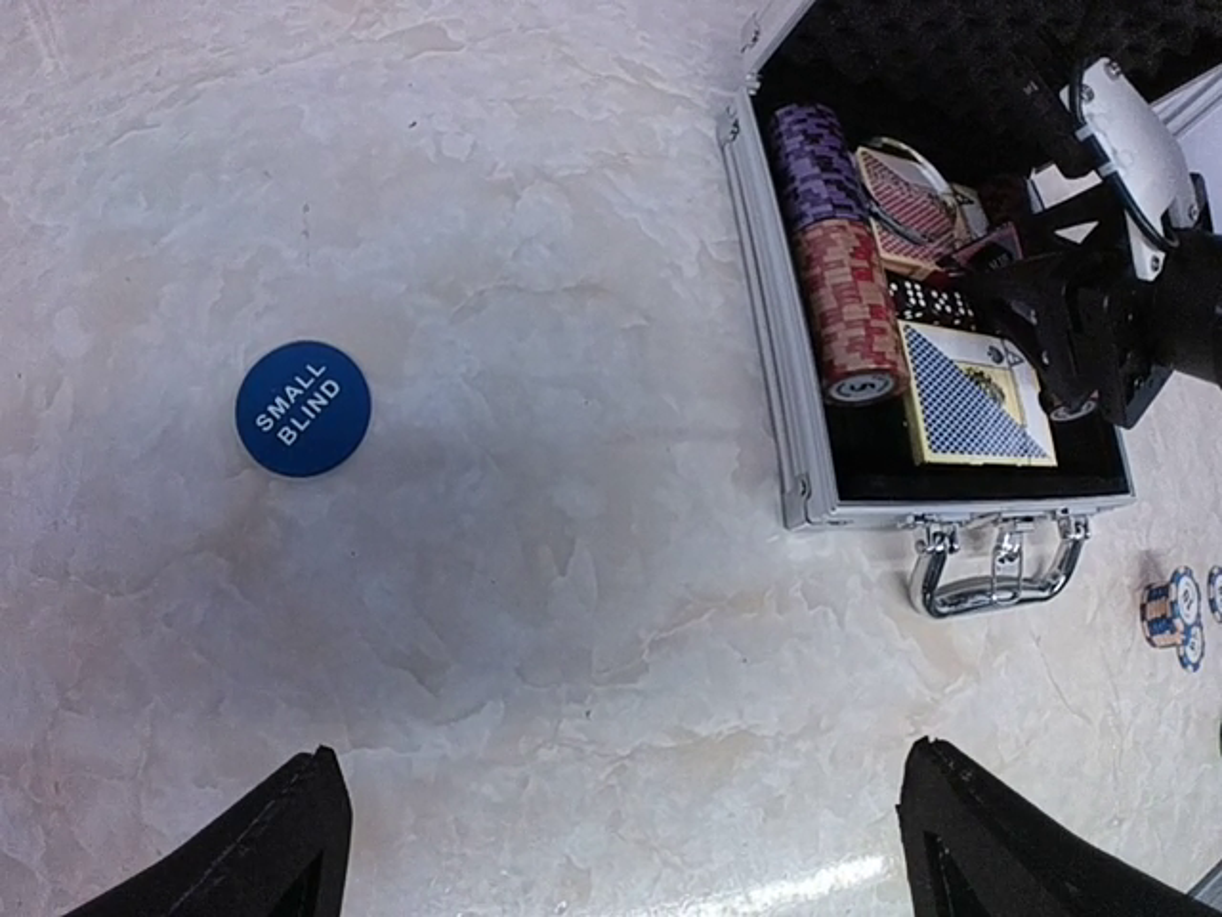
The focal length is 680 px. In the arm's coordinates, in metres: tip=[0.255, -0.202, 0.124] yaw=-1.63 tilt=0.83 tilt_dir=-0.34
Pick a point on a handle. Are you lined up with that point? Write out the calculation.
Handle: pixel (999, 591)
Where the gripper would land if it went straight down: (515, 737)
Offset right in the picture ≈ 0.202 m
Offset up in the picture ≈ 0.043 m
Picture right, in the arm's axes = (cos(yaw), sin(yaw)) = (cos(-1.63), sin(-1.63)) = (-0.059, -0.998)
Picture up, in the arm's axes = (-sin(yaw), cos(yaw)) = (0.998, -0.059)
Move = offset right × picture right + offset up × picture up = 0.202 × (-0.059, -0.998) + 0.043 × (0.998, -0.059) = (0.031, -0.204) m
Goal = tip + move = (0.255, -0.202) + (0.031, -0.204) = (0.286, -0.406) m
Distance to move = √(0.031² + (-0.204)²) = 0.206 m
Lined up (within 0.02 m)? 0.206 ≥ 0.02, so no
